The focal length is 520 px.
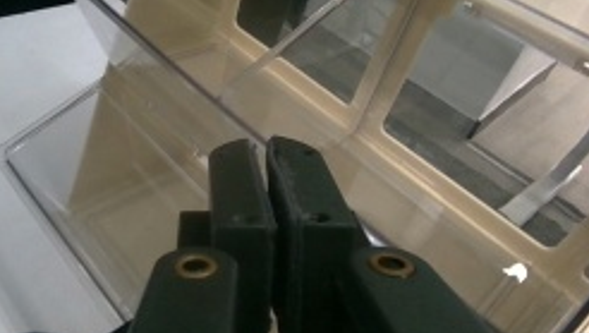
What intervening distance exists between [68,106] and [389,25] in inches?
7.62

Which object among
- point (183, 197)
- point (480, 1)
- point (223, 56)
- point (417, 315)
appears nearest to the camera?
point (417, 315)

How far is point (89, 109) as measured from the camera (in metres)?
0.321

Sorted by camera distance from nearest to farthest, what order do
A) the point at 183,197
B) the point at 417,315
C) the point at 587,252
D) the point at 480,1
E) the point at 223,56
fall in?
1. the point at 417,315
2. the point at 480,1
3. the point at 587,252
4. the point at 223,56
5. the point at 183,197

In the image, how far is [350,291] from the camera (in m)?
0.073

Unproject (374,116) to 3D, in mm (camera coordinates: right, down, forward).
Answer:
(45, -29, 311)

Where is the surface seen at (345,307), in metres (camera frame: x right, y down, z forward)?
(0.007, 0.020, 0.075)

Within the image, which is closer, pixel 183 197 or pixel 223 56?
pixel 223 56

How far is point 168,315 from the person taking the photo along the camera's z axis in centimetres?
6.0

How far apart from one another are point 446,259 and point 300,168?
19.4cm

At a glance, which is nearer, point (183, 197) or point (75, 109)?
point (75, 109)

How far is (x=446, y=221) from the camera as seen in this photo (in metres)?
0.288

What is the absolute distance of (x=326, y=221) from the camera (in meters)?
0.081

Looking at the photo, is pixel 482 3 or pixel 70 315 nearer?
pixel 482 3

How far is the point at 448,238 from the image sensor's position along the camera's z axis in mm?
281

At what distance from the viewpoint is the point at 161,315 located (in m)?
0.060

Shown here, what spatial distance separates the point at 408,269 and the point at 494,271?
0.218m

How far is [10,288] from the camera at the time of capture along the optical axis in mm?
318

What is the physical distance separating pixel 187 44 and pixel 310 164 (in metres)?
0.272

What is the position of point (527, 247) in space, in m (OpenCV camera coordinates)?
(0.113, 0.040, 0.276)

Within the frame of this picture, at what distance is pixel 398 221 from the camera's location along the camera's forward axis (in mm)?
283

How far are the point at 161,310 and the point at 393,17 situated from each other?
0.244m

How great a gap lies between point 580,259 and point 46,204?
272 millimetres
